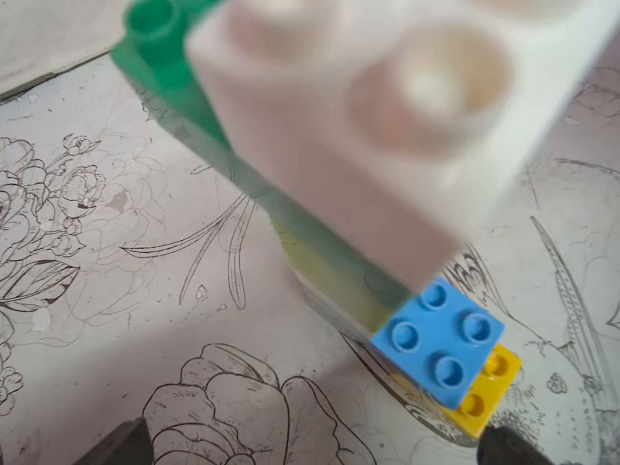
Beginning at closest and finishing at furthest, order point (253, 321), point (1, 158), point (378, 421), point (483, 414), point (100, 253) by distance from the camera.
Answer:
point (483, 414) → point (378, 421) → point (253, 321) → point (100, 253) → point (1, 158)

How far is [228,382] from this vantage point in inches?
6.63

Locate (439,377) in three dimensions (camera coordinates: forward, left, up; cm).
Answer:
(10.5, -4.0, -4.2)

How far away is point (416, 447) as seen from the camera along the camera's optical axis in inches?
5.98

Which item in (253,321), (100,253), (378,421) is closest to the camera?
(378,421)

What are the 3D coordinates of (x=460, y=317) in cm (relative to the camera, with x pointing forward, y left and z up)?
(11.3, -4.9, -2.6)

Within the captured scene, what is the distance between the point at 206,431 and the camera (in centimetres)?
16.2

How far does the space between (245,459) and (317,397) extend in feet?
0.134

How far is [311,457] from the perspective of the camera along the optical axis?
0.154 metres

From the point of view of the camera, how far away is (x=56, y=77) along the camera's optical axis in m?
0.243

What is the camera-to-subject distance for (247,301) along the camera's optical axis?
0.592 ft

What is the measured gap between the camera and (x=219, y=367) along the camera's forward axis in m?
0.171

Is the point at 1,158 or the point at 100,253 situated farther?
the point at 1,158

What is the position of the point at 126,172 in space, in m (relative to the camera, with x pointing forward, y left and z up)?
(0.213, 0.109, 0.033)

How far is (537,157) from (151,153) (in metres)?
0.223

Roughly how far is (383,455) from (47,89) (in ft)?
0.949

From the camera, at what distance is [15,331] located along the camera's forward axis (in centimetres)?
18.6

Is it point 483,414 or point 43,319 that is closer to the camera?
point 483,414

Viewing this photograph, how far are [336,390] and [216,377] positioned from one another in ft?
0.193

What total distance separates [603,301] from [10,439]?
0.963ft

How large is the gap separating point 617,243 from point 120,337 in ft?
0.843

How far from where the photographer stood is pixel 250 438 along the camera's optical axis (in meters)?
0.159
